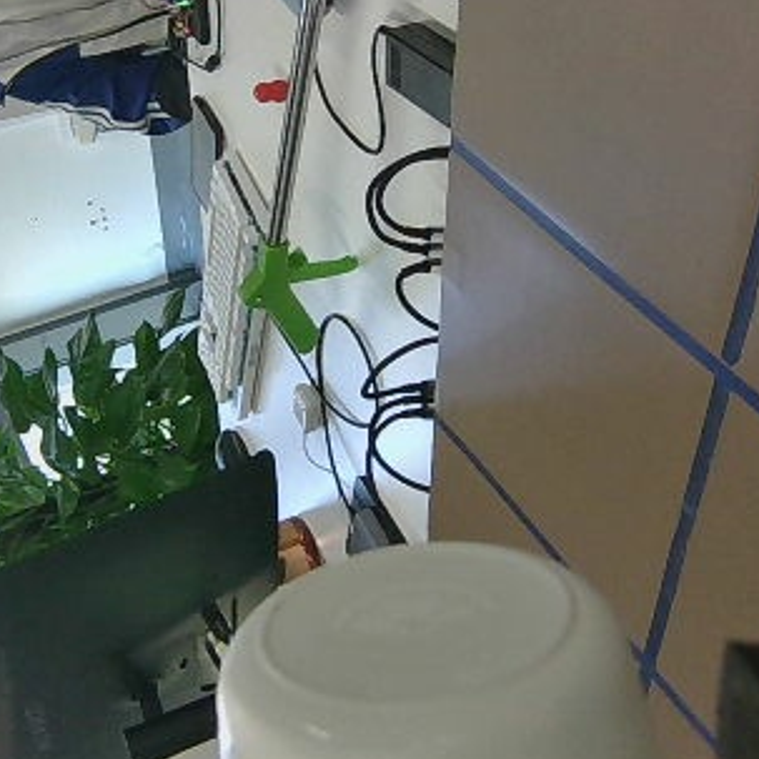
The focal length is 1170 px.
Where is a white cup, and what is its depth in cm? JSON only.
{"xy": [429, 697], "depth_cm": 15.0}
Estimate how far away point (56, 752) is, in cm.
115.7
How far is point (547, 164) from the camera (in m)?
0.637
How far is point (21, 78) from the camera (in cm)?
169.1
